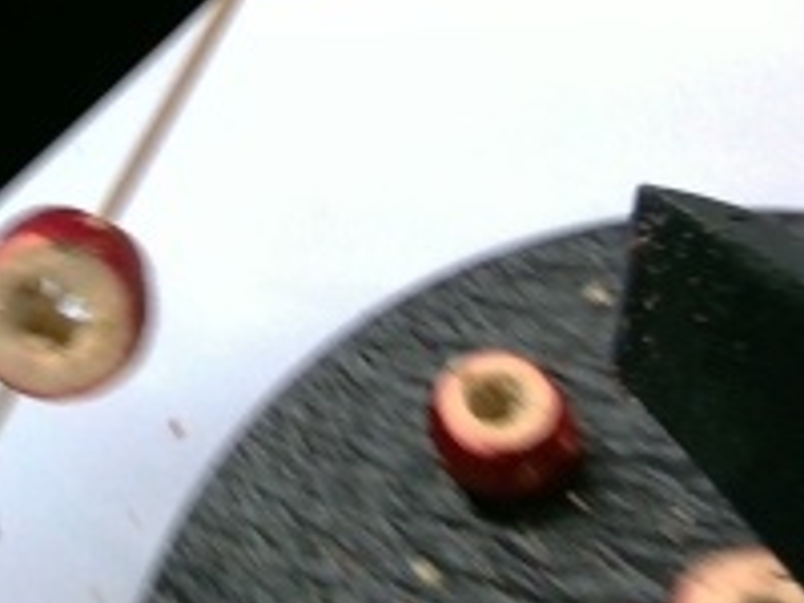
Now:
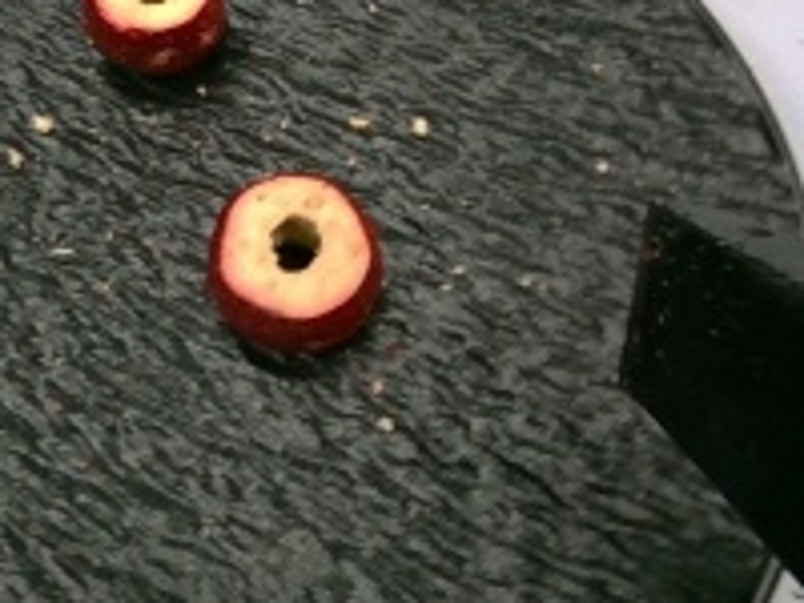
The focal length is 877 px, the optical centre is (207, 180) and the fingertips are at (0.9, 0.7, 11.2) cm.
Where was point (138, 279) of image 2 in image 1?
out of view
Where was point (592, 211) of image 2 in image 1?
out of view
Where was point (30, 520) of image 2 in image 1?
out of view
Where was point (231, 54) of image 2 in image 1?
[593, 459]
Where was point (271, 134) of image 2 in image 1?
[666, 528]
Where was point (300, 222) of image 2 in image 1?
out of view
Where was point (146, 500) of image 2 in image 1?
out of view
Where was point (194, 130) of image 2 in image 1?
[583, 541]
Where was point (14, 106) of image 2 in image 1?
[390, 560]
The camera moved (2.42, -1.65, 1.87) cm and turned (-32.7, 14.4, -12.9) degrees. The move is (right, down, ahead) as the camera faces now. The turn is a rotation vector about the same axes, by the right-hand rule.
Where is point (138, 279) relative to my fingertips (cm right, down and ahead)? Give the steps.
Match in image 1: out of view, so can't triangulate
Depth ≈ 17.2 cm
Right of the camera = (x − centre x) × depth ÷ focal length = (138 − 207) × 17.2 ÷ 877 = -1.4 cm
Down from the camera = (y − centre y) × depth ÷ focal length = (279 − 180) × 17.2 ÷ 877 = 1.9 cm
Offset = (right, down, depth) − fingertips = (-1.4, 1.9, 17.2) − (0.9, 0.7, 11.2) = (-2.3, 1.2, 6.0) cm
Between the fingers? no
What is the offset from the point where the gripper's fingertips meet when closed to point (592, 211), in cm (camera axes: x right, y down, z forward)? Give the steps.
Match in image 1: out of view, so can't triangulate
Depth ≈ 15.6 cm
Right of the camera = (x − centre x) × depth ÷ focal length = (592 − 207) × 15.6 ÷ 877 = 6.8 cm
Down from the camera = (y − centre y) × depth ÷ focal length = (211 − 180) × 15.6 ÷ 877 = 0.6 cm
Offset = (right, down, depth) − fingertips = (6.8, 0.6, 15.6) − (0.9, 0.7, 11.2) = (5.9, -0.1, 4.4) cm
Between the fingers? no
